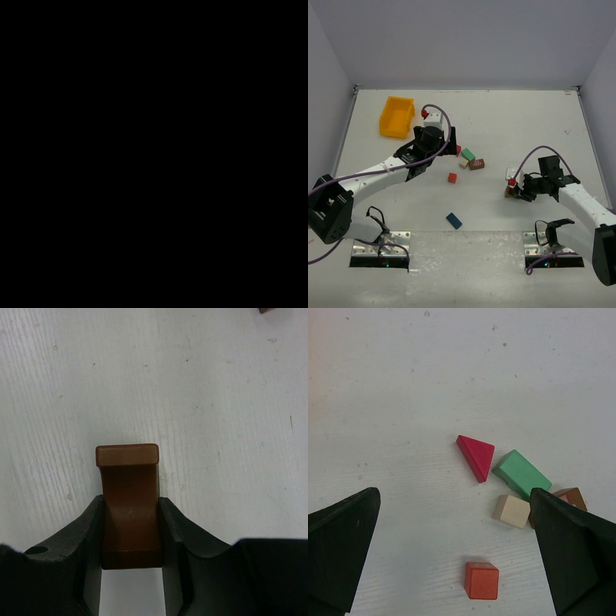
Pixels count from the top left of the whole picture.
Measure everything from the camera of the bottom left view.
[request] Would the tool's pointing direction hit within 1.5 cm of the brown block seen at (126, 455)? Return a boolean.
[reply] false
